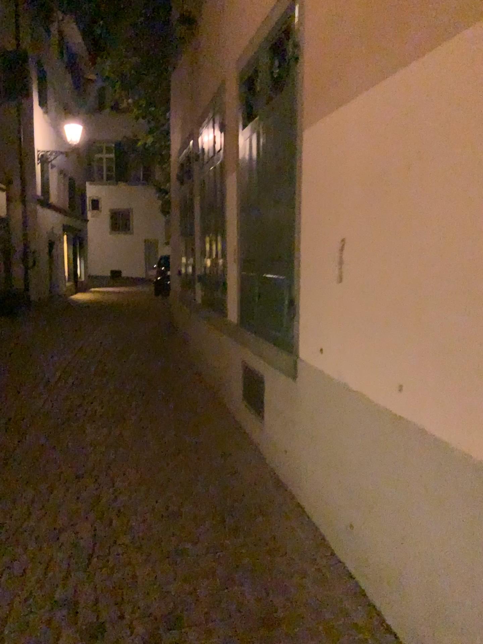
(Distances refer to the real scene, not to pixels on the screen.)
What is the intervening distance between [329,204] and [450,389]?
1263mm

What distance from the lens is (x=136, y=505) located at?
10.4 feet

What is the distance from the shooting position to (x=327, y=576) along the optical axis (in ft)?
8.11

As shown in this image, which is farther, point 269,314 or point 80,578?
point 269,314

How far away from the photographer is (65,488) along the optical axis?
3.41m

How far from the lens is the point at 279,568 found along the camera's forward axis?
8.32ft

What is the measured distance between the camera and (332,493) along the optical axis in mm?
2771

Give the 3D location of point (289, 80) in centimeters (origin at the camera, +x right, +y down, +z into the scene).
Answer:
(30, -145, 332)

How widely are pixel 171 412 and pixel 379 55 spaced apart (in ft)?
11.0

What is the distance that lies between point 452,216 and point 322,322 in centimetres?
125

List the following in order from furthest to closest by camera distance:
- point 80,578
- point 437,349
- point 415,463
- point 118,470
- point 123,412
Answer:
point 123,412, point 118,470, point 80,578, point 415,463, point 437,349

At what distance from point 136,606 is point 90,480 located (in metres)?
1.31

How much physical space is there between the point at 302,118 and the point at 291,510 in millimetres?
2257

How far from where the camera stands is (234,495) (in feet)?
10.7

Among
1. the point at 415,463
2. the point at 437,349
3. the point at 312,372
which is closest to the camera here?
the point at 437,349

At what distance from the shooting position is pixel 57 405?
191 inches

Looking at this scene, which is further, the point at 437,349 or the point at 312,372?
the point at 312,372

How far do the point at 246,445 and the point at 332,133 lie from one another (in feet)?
7.91

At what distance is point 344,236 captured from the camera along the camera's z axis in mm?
2527

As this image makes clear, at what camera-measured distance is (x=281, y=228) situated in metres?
3.54

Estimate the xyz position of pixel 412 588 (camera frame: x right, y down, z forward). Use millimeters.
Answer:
(646, 1028, 2010)

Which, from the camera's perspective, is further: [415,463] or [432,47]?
[415,463]

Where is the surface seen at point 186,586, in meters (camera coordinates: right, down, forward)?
(-0.25, 1.24, 2.44)
